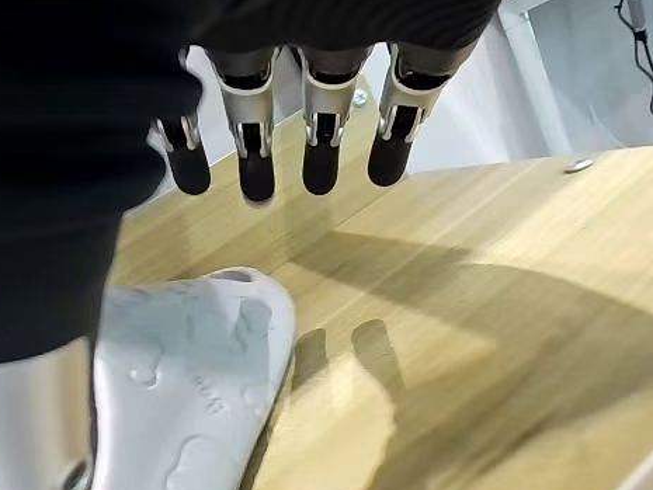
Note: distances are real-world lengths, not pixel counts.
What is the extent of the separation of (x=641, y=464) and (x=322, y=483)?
7.4cm

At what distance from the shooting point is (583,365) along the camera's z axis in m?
0.11

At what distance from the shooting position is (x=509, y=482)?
0.313 ft

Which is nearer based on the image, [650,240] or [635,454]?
[635,454]

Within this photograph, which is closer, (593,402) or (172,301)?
(593,402)

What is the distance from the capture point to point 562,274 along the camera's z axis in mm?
152

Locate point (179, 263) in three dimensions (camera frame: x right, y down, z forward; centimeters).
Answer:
(-12.5, 1.5, 36.6)

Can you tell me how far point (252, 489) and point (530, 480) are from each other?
3.16 inches

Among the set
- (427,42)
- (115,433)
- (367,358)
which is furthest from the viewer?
(367,358)

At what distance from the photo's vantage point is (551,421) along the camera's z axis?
0.10 metres

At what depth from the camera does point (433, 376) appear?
137mm

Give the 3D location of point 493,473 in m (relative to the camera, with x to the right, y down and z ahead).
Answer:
(0.037, 0.050, 0.099)

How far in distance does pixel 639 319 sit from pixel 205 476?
12.3 centimetres

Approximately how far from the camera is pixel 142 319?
157mm

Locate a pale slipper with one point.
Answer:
(183, 442)

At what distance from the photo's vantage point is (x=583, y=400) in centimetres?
10.5

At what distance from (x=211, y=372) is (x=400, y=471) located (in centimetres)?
7.3

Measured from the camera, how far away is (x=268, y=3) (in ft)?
0.22
